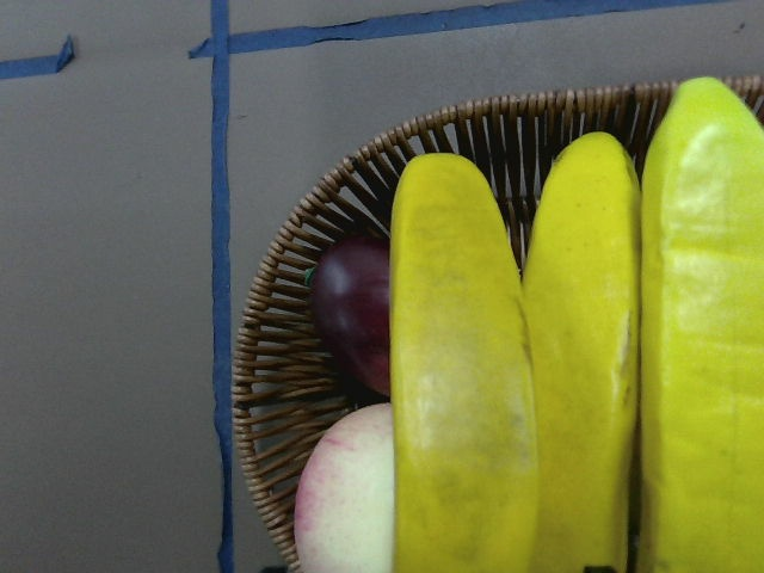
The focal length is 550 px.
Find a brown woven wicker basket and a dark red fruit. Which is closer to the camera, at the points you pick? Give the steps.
Brown woven wicker basket: pixel (290, 394), depth ≈ 24.2 cm
Dark red fruit: pixel (351, 277), depth ≈ 21.0 cm
Compare the depths: 21.0 < 24.2
Answer: dark red fruit
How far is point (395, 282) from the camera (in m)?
0.16
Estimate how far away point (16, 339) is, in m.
0.30
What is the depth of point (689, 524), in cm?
13.7
